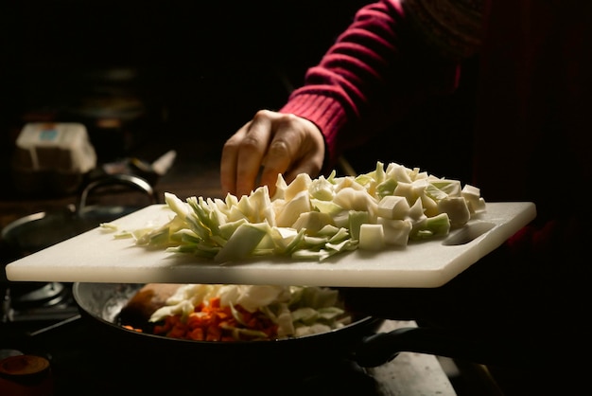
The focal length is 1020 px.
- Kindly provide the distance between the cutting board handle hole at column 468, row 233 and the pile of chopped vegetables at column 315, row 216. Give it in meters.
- 0.146m.
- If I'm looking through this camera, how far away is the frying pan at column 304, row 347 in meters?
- 0.936m.
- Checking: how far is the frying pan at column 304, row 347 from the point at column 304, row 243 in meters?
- 0.095m.
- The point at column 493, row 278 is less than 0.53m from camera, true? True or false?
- False.
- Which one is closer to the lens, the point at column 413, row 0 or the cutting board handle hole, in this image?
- The cutting board handle hole.
